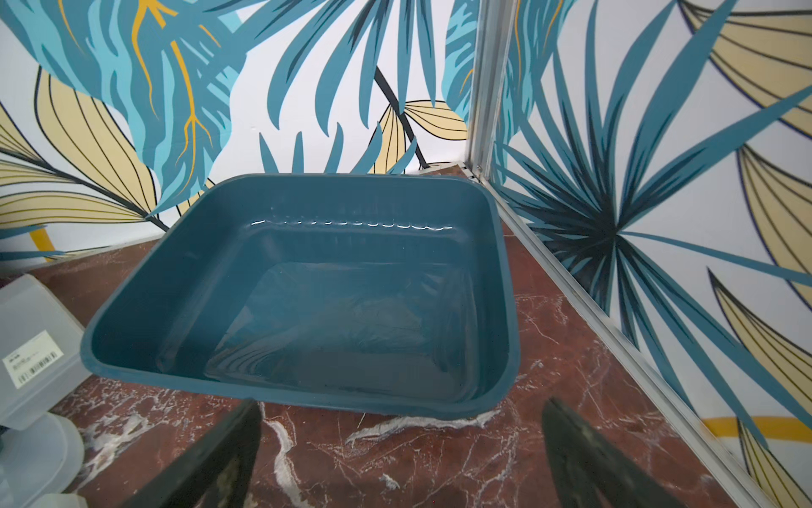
Only counting the approach direction, the teal box at pixel (176,286) is forward of the fingertip plane by 19.5 centimeters.
Relative to the jaws, the side-to-side position of the teal box at pixel (176,286) is 24.2 centimeters to the left.
